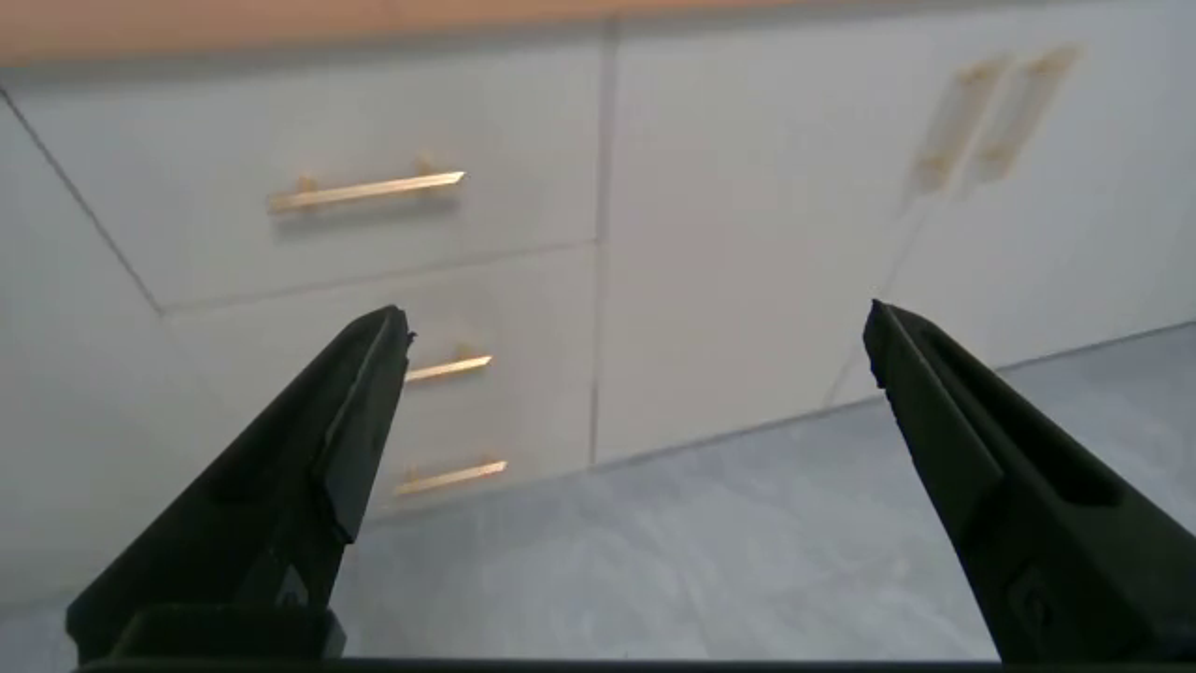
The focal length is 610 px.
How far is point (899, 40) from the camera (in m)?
0.51
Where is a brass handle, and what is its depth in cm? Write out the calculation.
Pixel: (961, 111)
Opposite edges: (923, 187), (986, 60)
Span in the image = √((986 − 923)² + (187 − 60)²) = 142 px
Real span ≈ 13.8 cm
Distance = focal length × real span / span in the image = 610 × 13.8 / 142 = 59.3 cm
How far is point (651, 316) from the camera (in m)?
0.70
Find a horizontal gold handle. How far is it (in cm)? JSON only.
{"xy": [313, 197], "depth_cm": 46.6}
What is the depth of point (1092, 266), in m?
0.92
